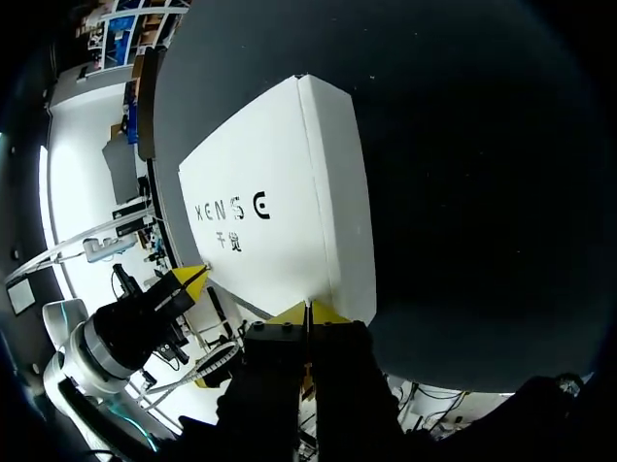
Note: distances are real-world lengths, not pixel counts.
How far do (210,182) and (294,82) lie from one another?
0.340 feet

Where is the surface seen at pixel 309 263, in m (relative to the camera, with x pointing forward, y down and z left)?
(0.096, 0.015, 0.000)

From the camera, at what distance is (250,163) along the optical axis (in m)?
0.101

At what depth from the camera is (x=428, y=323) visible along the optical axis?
0.100 m

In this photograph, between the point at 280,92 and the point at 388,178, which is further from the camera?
the point at 388,178

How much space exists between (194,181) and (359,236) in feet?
0.510

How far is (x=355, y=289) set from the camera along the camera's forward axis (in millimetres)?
97

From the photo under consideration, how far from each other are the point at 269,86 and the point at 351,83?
0.072 metres

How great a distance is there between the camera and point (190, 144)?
0.859 ft

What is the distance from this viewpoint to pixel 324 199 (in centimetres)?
8.0

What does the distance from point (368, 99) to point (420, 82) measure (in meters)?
0.030

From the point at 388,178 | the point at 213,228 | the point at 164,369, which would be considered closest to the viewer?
the point at 388,178

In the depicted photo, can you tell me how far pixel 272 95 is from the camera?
7.7cm

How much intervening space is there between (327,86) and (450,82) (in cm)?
5.9

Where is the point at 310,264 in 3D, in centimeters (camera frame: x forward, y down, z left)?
(9.5, 1.6, -0.1)

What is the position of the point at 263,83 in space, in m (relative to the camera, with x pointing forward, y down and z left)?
(0.131, -0.119, 0.036)

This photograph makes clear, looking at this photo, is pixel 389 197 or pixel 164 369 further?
pixel 164 369

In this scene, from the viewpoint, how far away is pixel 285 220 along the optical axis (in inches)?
3.79

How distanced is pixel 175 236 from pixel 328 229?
604 mm

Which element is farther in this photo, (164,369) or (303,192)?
(164,369)

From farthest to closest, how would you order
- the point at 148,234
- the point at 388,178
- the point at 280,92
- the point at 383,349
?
the point at 148,234 > the point at 383,349 > the point at 388,178 > the point at 280,92

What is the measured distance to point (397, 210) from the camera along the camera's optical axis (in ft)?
0.321

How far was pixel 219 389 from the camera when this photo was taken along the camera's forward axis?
239.5 cm
